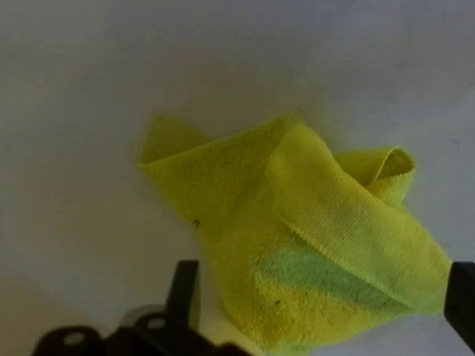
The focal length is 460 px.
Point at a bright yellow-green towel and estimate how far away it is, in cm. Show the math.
Position in the image: (329, 264)
Opposite edges: (266, 123), (336, 341)
Size in the image = sqrt((336 - 266)^2 + (341 - 123)^2) = 229 px
Real size: about 16.6 cm
Distance = focal length * real size / size in the image = 460 * 16.6 / 229 = 33.3 cm
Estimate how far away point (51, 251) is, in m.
0.428
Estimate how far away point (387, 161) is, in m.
0.309
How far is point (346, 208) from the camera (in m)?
0.292
